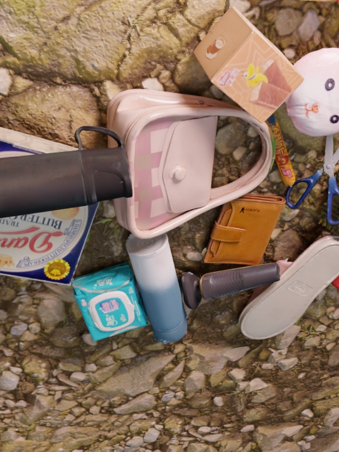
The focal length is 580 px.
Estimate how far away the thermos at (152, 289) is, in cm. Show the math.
Edges: (145, 239), (171, 342)
Physical size across the line of sight ≈ 17.1 cm
Size in the image = √((171 − 145)² + (342 − 239)²) = 106 px
Distance = focal length × physical size ÷ size in the image = 580 × 17.1 ÷ 106 = 93.6 cm
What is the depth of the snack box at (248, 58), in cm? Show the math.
Edges: (209, 30), (284, 102)
Physical size across the line of sight ≈ 12.9 cm
Size in the image = √((284 − 209)² + (102 − 30)²) = 104 px
Distance = focal length × physical size ÷ size in the image = 580 × 12.9 ÷ 104 = 71.9 cm
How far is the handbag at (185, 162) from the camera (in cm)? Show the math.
Edges: (106, 126), (267, 126)
Physical size across the line of sight ≈ 22.1 cm
Size in the image = 267 − 106 = 161 px
Distance = focal length × physical size ÷ size in the image = 580 × 22.1 ÷ 161 = 79.6 cm
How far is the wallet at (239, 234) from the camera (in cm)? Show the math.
Edges: (204, 262), (283, 198)
Physical size across the line of sight ≈ 16.2 cm
Size in the image = √((283 − 204)² + (262 − 198)²) = 102 px
Distance = focal length × physical size ÷ size in the image = 580 × 16.2 ÷ 102 = 92.1 cm
